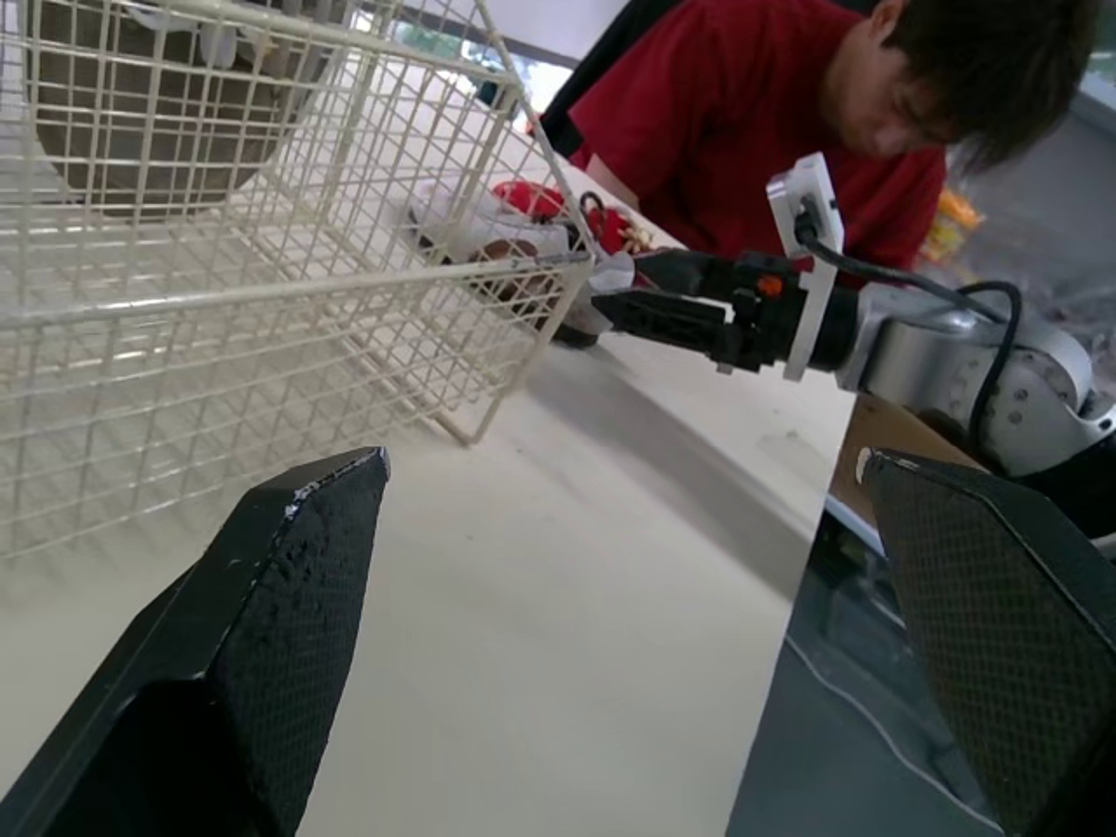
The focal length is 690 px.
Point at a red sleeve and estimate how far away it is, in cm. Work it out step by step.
Location: (665, 91)
Opposite edges: (603, 159), (722, 40)
Size in the image = sqrt((722 - 603)**2 + (159 - 40)**2) = 168 px
True size ~ 20.3 cm
Distance = focal length * true size / size in the image = 690 * 20.3 / 168 = 83.4 cm
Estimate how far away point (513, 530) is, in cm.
28.5
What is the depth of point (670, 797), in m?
0.224
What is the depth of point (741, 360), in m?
0.366
